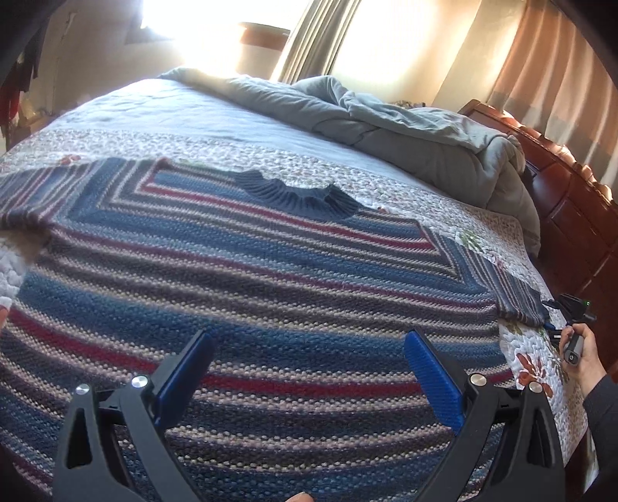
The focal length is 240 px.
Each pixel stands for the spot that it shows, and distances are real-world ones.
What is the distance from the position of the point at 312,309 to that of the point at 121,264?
0.161 m

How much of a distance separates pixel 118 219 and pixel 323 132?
0.704 meters

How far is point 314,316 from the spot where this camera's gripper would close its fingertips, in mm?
50

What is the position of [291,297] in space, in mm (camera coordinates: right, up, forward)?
(-14, -29, 185)

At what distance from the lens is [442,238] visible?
36.8 centimetres

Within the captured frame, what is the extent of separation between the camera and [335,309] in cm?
19.1

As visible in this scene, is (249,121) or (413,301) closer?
(413,301)

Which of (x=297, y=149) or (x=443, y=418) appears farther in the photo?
(x=297, y=149)

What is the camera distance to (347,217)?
31.9cm

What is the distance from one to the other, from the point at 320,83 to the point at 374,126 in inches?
17.16

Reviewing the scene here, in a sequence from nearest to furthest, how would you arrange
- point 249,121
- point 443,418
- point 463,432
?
point 463,432 → point 443,418 → point 249,121

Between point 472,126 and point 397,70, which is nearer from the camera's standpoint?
point 472,126

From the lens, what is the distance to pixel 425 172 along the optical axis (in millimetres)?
659

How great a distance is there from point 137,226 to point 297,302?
166 mm

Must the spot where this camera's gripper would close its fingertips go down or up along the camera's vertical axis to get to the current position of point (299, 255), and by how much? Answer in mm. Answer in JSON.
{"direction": "up", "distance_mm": 40}

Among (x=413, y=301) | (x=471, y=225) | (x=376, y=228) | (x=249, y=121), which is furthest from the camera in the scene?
(x=249, y=121)

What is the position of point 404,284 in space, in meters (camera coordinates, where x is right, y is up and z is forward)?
(0.104, -0.025, 0.242)

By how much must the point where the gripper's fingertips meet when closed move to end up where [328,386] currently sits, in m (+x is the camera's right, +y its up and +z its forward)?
(0.013, -0.048, 0.010)

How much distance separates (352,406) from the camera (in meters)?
0.133

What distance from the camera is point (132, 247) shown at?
0.161m

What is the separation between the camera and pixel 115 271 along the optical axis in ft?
0.457

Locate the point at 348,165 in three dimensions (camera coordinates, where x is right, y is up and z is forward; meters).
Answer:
(0.100, 0.242, 0.556)

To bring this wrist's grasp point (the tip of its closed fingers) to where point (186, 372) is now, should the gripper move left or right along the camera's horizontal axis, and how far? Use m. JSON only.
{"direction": "left", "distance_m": 0.049}

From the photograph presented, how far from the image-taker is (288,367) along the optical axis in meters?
0.143

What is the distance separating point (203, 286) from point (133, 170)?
230mm

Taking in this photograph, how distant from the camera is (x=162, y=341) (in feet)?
0.405

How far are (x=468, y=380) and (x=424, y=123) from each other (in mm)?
830
